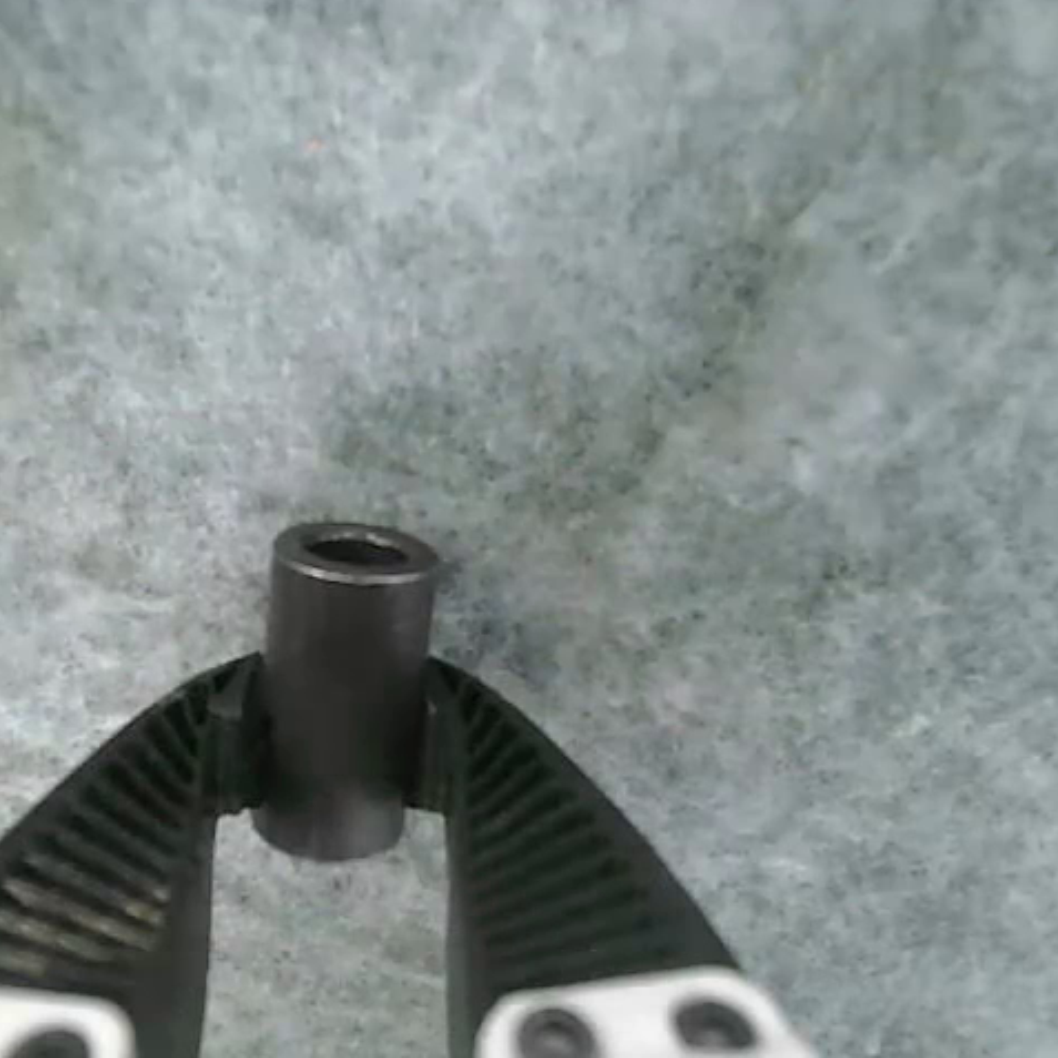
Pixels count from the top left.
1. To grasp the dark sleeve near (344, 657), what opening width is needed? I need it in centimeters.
about 1.8 cm
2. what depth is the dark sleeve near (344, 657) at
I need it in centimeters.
about 10.7 cm
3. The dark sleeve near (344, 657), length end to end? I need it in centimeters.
about 3.9 cm
